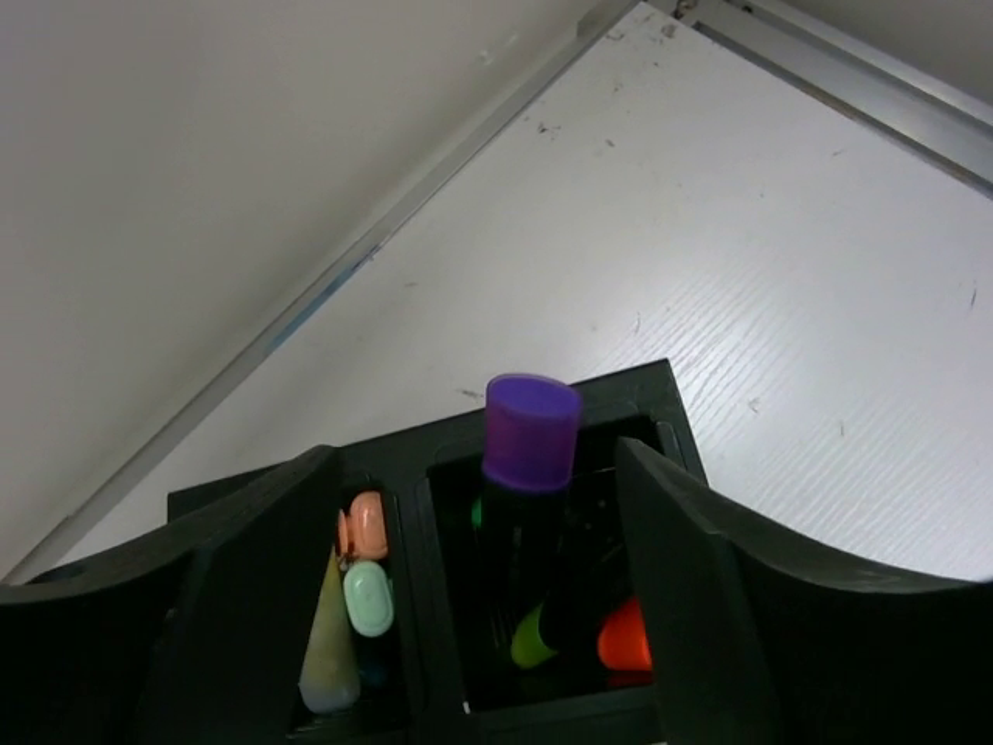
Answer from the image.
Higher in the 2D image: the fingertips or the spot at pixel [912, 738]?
the fingertips
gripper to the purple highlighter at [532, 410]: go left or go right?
right
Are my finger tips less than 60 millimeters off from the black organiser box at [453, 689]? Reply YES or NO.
NO
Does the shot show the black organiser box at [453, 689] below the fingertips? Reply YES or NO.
YES
